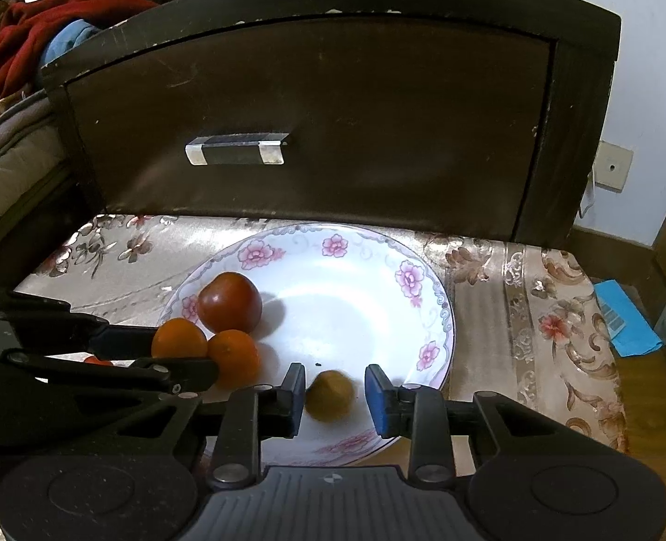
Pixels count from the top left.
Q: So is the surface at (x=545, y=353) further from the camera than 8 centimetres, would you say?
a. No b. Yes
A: b
